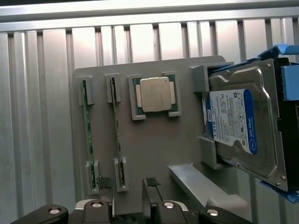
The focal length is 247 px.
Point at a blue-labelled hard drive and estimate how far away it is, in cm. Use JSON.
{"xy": [241, 125], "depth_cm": 23.3}
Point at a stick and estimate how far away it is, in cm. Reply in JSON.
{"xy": [116, 128], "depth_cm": 32.0}
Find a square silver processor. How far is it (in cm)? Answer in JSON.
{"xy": [155, 93], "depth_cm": 31.5}
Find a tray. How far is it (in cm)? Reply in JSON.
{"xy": [160, 146], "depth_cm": 32.6}
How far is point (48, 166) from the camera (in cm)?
33.0
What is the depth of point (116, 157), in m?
0.32
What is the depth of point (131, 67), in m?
0.33
